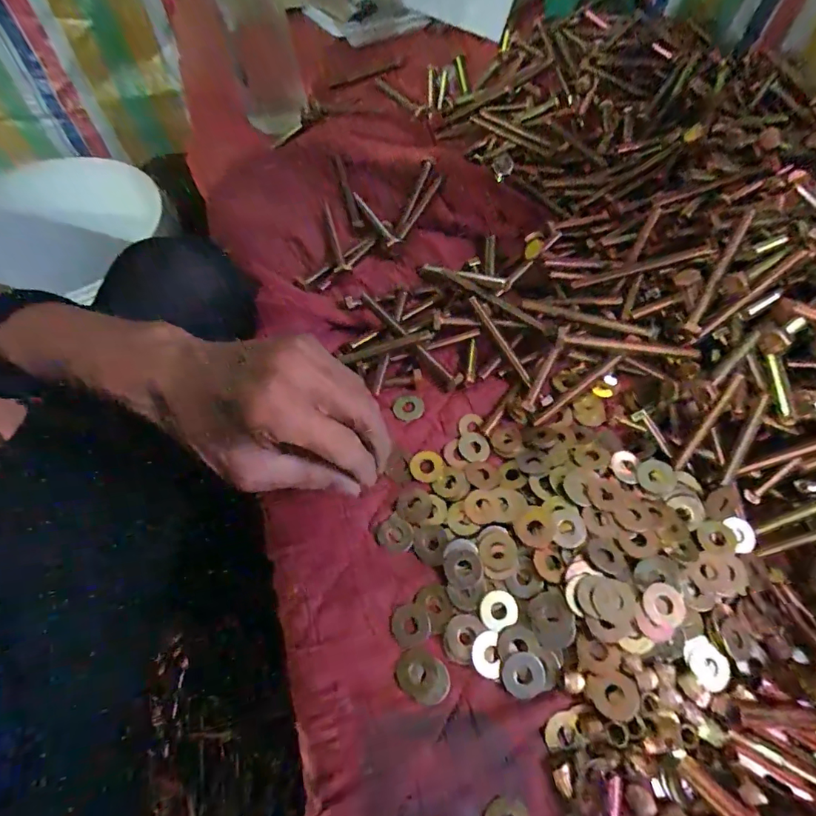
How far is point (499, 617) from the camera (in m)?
0.293
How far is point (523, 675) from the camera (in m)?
0.279
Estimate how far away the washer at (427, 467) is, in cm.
34.6
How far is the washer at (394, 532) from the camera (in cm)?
32.5
